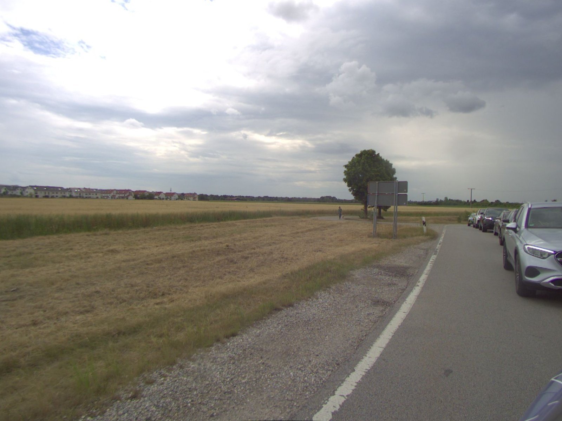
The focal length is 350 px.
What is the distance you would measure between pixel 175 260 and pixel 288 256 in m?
3.17

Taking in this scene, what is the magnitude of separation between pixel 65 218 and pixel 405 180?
55.6 ft

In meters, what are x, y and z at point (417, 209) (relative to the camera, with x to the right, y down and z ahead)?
(26.24, -0.27, 66.79)

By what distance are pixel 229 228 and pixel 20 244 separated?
10709 mm

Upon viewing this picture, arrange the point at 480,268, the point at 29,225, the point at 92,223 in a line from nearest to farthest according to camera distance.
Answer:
the point at 480,268, the point at 29,225, the point at 92,223

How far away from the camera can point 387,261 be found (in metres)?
9.48

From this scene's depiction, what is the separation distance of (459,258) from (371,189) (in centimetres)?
912

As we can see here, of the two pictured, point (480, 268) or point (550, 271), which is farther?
point (480, 268)

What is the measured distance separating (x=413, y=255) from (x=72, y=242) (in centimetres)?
1175

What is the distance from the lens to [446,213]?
67898 millimetres

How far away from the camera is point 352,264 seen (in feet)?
28.5

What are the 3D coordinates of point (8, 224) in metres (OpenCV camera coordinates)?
(-11.72, 0.57, 15.05)

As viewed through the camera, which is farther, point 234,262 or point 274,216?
point 274,216

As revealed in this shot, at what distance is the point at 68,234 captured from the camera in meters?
15.1

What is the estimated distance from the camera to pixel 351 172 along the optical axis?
136 feet

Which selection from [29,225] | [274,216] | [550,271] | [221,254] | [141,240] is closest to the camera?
[550,271]

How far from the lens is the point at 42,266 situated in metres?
8.67

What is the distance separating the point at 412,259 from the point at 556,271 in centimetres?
486

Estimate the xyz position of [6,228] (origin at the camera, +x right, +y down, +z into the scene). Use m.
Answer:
(-11.30, 0.71, 14.39)

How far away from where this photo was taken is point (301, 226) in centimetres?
2372

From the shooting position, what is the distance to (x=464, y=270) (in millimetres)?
8196

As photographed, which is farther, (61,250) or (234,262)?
(61,250)

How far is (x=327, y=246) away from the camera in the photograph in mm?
13257
